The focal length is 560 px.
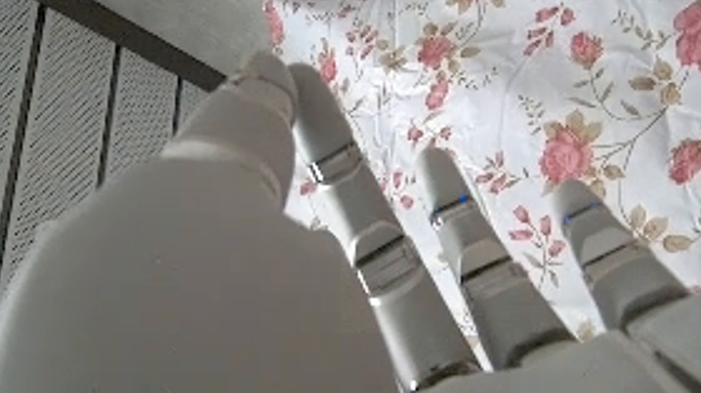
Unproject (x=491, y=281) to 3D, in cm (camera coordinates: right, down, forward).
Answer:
(3.2, 1.8, 12.4)

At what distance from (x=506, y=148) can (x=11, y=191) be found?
1.129 metres

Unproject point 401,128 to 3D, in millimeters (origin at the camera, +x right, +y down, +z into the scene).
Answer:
(73, -84, 780)

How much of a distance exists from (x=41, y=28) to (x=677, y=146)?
1431 mm

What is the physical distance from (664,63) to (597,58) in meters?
0.071

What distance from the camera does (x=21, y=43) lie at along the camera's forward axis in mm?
1376

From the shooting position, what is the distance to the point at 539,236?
2.018 feet

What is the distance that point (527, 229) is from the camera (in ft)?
2.051

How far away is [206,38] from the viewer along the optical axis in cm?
169.3

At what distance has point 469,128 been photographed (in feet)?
2.295

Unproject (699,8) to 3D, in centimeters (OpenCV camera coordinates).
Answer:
(36.1, -17.6, 57.5)

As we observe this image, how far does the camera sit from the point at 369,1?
0.884 metres

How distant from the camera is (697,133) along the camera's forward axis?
54.5 cm

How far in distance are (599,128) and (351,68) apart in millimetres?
395

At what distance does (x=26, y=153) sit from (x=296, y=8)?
75.6 cm

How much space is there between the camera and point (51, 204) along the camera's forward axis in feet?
4.387

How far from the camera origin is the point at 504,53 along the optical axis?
702mm

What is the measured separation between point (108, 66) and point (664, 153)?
4.609 ft
